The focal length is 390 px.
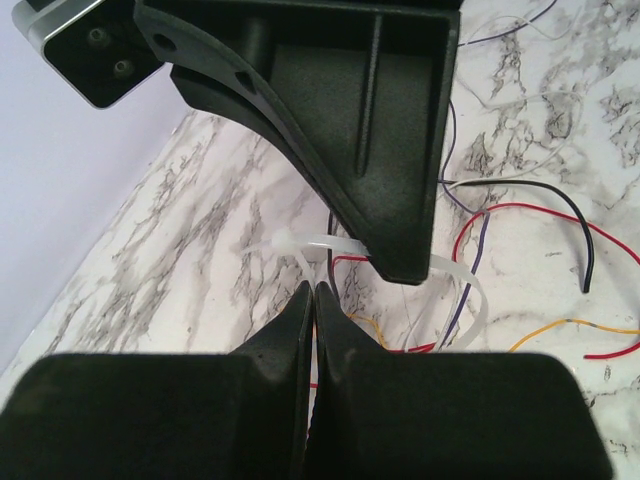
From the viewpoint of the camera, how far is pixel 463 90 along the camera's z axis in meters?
0.344

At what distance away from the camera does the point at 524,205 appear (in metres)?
0.256

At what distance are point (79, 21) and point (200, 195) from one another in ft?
1.097

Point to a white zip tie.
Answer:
(320, 245)

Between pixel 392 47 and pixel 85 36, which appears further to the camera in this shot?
pixel 85 36

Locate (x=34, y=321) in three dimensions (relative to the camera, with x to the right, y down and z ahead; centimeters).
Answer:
(-37.6, 10.5, 51.0)

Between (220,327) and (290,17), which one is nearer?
(290,17)

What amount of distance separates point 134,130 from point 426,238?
0.622 m

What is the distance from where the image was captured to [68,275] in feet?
1.761

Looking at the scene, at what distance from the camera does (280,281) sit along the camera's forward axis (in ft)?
1.075

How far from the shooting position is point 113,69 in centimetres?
16.5

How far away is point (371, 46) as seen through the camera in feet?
0.381

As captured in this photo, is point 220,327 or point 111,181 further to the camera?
point 111,181

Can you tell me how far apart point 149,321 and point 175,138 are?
333 mm

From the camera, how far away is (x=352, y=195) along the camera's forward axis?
0.119 metres

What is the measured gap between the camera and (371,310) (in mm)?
270

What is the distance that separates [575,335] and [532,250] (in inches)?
2.21

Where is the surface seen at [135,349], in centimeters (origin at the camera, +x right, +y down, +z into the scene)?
(-17.7, 10.4, 37.3)
